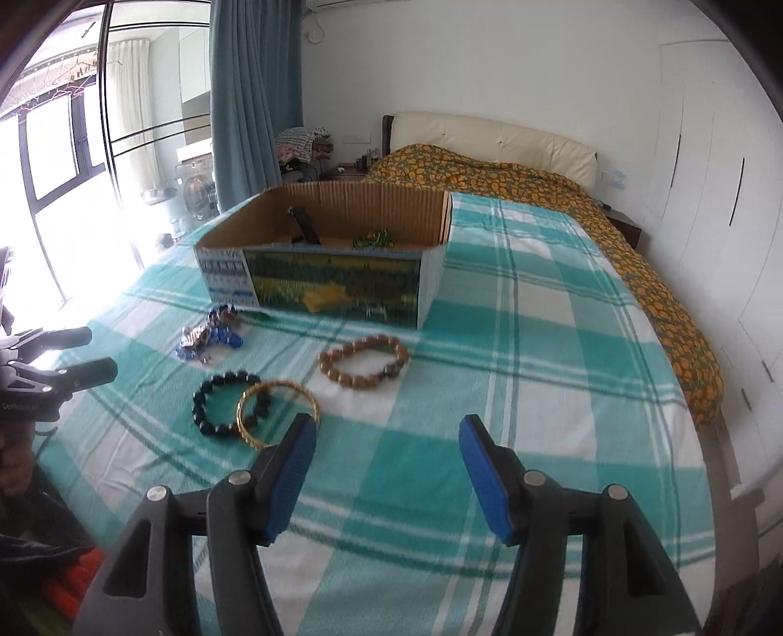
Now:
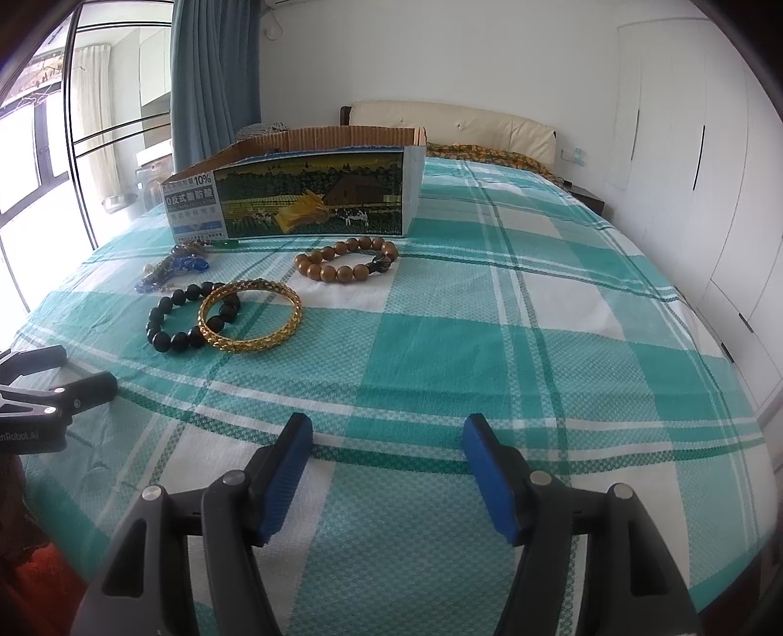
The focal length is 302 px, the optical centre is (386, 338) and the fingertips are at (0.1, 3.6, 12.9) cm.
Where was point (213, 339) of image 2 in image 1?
[249, 441]
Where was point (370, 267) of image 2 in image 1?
[380, 377]
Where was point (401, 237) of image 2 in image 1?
[415, 332]
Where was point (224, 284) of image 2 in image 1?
[257, 380]
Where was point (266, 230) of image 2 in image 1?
[294, 307]
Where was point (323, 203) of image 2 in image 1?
[345, 294]
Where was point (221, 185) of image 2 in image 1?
[251, 263]
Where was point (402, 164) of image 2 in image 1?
[419, 269]
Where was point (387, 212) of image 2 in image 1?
[404, 309]
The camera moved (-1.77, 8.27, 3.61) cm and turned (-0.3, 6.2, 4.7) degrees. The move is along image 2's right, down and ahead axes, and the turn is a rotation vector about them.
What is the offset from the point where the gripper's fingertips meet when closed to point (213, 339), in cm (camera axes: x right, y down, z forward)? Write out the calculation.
Same point in image 1: (249, 441)
Lens distortion: too large to triangulate
Depth: about 14.9 cm
Right of the camera: about -9.7 cm
Down from the camera: about 0.0 cm
From the fingertips = (right, down, depth) - fingertips = (-9.7, 0.0, 14.9) - (0.1, 3.6, 12.9) = (-9.8, -3.6, 2.0) cm
Between the fingers? no
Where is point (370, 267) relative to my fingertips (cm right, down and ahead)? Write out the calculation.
Same point in image 1: (380, 377)
Lens distortion: small
Without the rotation = (380, 377) rotated by (0.3, -6.2, -4.7) degrees = (350, 377)
Disparity in y = 377 - 267 = 110 px
Pixels from centre = 377 - 338 = 39 px
Depth = (focal length * move down - pixels from centre * move ahead) / disparity = (302 * 8.27 - 39 * 3.61) / 110 = (2497.54 - 140.79) / 110 = 2356.75 / 110 = 21.4 cm
Right of the camera = (x - centre x) * depth / focal length = (370 - 386) * 21.4 / 302 = -1.1 cm
Down from the camera = (y - centre y) * depth / focal length = (267 - 338) * 21.4 / 302 = -5.0 cm
From the fingertips = (right, down, depth) - fingertips = (-1.1, -5.0, 21.4) - (0.1, 3.6, 12.9) = (-1.2, -8.6, 8.5) cm
Between the fingers? no
